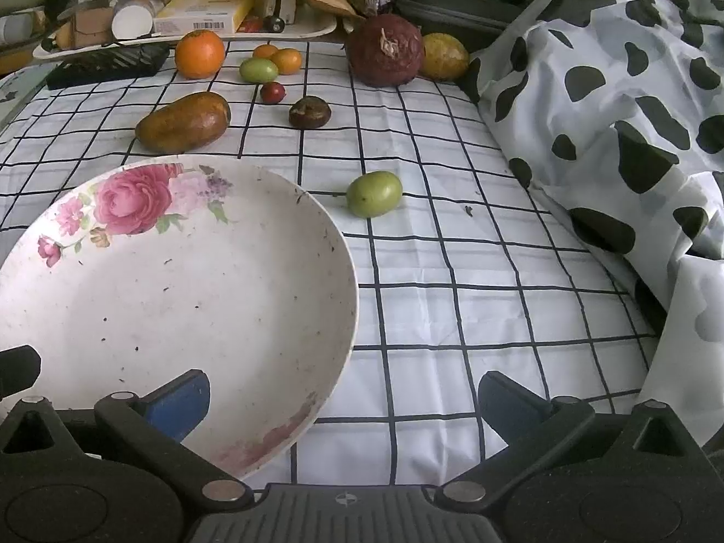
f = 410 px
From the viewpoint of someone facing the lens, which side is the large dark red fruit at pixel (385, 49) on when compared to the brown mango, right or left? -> left
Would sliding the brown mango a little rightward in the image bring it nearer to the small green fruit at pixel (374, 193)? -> yes
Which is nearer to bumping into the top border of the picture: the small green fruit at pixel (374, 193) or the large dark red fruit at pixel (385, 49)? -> the large dark red fruit
